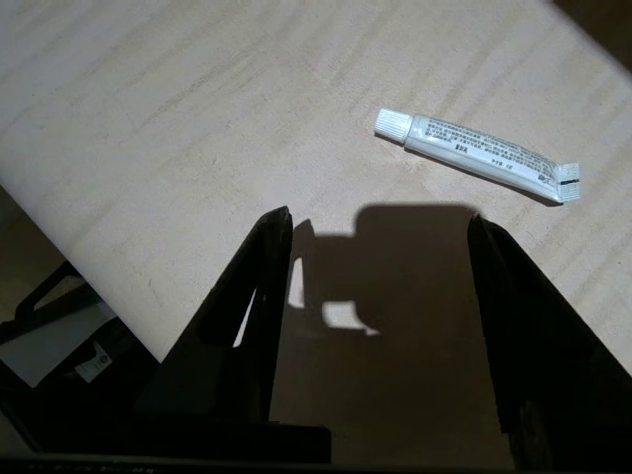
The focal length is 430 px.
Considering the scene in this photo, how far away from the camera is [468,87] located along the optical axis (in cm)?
16.0

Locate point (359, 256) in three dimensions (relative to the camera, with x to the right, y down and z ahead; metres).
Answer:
(0.017, 0.007, 0.162)

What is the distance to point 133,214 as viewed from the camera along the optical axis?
0.177 m

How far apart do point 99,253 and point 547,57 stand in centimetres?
19.6

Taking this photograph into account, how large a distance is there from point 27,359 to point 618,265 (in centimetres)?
83.8

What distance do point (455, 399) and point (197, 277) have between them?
0.110 meters

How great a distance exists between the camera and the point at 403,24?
16.5cm

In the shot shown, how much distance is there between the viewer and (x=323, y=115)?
167mm

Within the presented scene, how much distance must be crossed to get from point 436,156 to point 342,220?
1.67 inches

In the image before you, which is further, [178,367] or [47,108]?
[47,108]

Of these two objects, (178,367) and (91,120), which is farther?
(91,120)

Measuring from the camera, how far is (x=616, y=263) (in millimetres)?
146

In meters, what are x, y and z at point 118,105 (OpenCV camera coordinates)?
(-0.081, -0.055, 0.180)

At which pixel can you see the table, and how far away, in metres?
(119, 131), 0.179 metres

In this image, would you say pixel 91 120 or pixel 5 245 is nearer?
pixel 91 120

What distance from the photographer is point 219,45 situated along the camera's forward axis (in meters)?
0.175

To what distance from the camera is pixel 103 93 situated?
18.1cm

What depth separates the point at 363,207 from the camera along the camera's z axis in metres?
0.162
